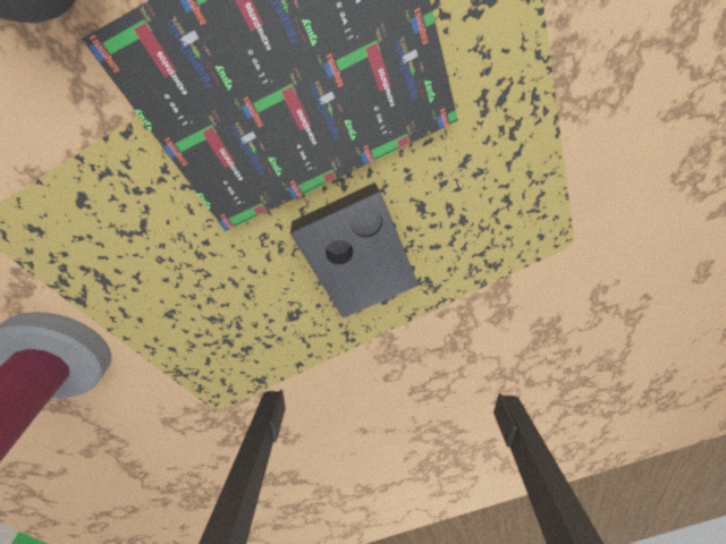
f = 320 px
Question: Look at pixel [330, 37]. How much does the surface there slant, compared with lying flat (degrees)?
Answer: Approx. 0 degrees

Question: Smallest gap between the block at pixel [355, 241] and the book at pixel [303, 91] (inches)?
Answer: Approx. 0.7 inches

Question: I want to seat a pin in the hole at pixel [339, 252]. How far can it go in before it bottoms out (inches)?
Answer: Approx. 0.7 inches

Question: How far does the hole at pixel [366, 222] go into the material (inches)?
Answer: Approx. 0.2 inches

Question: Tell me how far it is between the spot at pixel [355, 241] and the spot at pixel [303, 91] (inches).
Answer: Approx. 4.3 inches

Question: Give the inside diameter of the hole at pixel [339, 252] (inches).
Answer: Approx. 0.9 inches

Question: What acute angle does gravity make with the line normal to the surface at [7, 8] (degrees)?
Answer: Approx. 65 degrees

